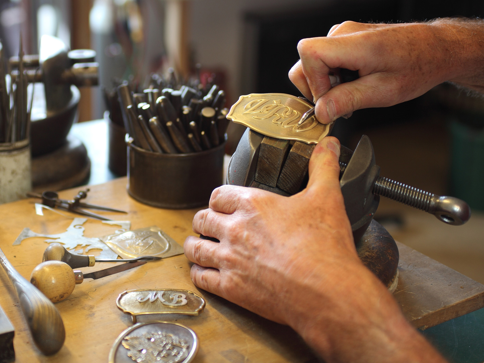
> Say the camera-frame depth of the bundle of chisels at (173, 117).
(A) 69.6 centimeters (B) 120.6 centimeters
A
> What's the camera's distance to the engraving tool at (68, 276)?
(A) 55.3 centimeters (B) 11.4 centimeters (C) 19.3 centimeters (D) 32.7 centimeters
A
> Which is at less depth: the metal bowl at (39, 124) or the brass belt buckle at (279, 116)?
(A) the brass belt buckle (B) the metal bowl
A
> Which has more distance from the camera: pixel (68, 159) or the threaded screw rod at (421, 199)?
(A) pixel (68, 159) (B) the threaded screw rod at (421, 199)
A
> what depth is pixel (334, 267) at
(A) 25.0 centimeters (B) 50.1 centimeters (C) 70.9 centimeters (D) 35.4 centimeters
B
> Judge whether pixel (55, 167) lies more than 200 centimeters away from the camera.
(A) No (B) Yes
A
